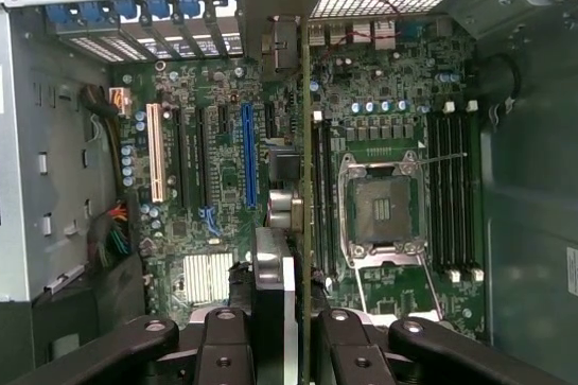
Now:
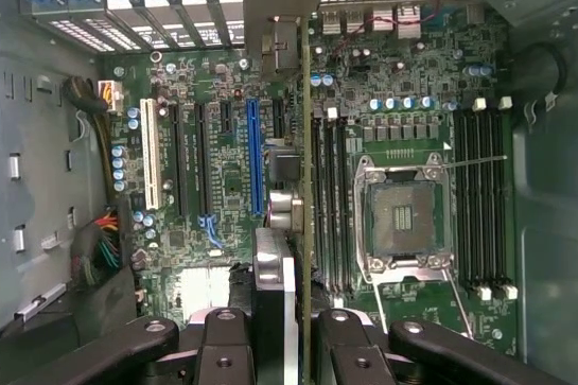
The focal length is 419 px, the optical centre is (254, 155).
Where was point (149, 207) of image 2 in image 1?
[154, 200]
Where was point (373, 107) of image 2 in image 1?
[355, 110]
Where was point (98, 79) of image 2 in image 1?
[109, 86]
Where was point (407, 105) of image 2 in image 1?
[385, 108]
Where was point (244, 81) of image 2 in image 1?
[239, 87]
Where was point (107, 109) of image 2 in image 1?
[118, 113]
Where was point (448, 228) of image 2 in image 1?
[422, 218]
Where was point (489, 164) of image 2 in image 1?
[459, 161]
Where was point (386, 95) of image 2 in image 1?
[366, 100]
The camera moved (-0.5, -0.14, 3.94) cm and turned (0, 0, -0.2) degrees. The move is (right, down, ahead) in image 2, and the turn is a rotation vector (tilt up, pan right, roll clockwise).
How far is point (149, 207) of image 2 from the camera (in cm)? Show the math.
Match in image 1: (154, 200)
Lens distortion: small
With the camera's turn undone = (154, 200) rotated by (0, 0, 0.2) degrees = (154, 200)
Parallax in y = 200 - 207 = -7 px, too small to triangulate
Depth by eye: about 32.5 cm
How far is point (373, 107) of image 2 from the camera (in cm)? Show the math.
Match in image 1: (355, 110)
Lens distortion: small
With the camera's turn undone = (355, 110) rotated by (0, 0, 0.2) degrees = (355, 110)
Parallax in x = 355 - 373 = -18 px
Pixels from centre = 355 - 254 = 101 px
Depth = (focal length * move right - pixels from centre * move ahead) / parallax = (419 * (-0.5) - 101 * 3.94) / (-18) = (-209.5 - 397.94) / (-18) = -607.44 / (-18) = 33.7 cm
